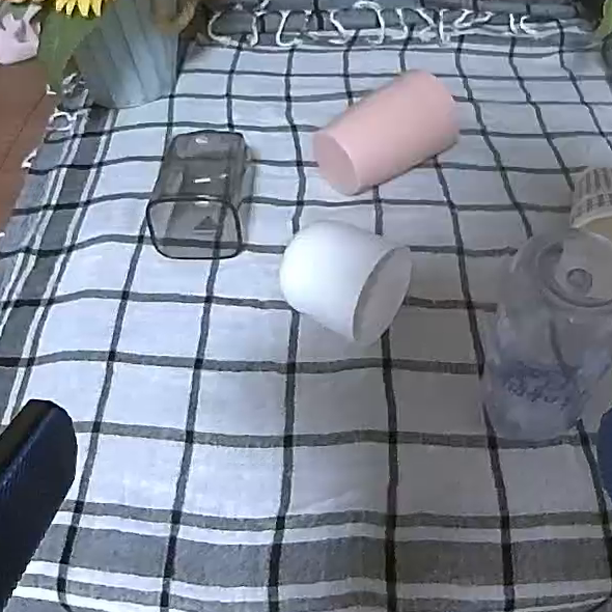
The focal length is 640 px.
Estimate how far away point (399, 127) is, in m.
0.494
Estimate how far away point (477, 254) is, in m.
0.464
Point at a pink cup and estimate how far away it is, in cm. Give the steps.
Position in the image: (392, 131)
Edge pixels: (323, 176), (449, 94)
Size in the image = √((449 - 323)² + (176 - 94)²) = 150 px
Actual size ≈ 12.2 cm
Distance from the camera = focal length × actual size / size in the image = 640 × 12.2 / 150 = 52.1 cm
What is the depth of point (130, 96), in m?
0.612
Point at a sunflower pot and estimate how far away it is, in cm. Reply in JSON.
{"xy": [127, 60], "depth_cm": 57.9}
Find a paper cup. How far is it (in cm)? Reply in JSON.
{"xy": [611, 210], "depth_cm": 40.1}
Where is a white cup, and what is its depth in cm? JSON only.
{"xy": [345, 275], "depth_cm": 37.0}
